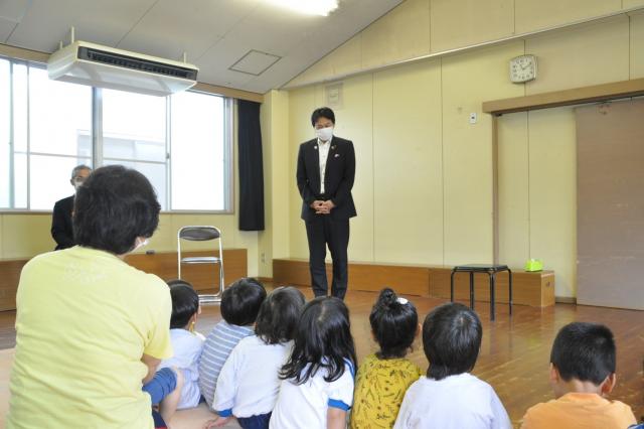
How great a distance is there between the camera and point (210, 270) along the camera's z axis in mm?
5922

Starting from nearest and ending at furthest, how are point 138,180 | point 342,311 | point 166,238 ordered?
1. point 138,180
2. point 342,311
3. point 166,238

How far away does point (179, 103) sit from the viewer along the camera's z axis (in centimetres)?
613

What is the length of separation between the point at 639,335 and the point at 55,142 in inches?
202

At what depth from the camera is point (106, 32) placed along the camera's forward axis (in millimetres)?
4770

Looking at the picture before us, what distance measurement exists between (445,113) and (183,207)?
3.12 meters

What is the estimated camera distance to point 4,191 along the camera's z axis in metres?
4.85

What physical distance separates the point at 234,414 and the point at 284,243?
4965 mm

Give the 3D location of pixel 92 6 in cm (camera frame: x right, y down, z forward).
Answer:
(-193, -174, 443)

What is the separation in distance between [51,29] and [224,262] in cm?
284

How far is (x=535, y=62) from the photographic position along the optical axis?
4672 mm

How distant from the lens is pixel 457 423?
1.26 meters

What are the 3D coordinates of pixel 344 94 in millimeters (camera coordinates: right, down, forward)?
(265, -1405, 6180)

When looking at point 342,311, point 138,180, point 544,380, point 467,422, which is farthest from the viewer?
point 544,380

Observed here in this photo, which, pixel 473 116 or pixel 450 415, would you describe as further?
pixel 473 116

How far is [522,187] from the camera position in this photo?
4859 millimetres

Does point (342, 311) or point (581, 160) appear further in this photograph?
point (581, 160)

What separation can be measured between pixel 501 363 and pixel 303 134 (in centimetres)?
449

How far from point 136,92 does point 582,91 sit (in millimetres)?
4044

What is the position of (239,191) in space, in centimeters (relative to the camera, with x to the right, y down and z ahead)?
(-101, -28, 654)

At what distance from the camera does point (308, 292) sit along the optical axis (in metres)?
5.35

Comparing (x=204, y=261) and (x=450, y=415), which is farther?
(x=204, y=261)

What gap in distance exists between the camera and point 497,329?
3375mm
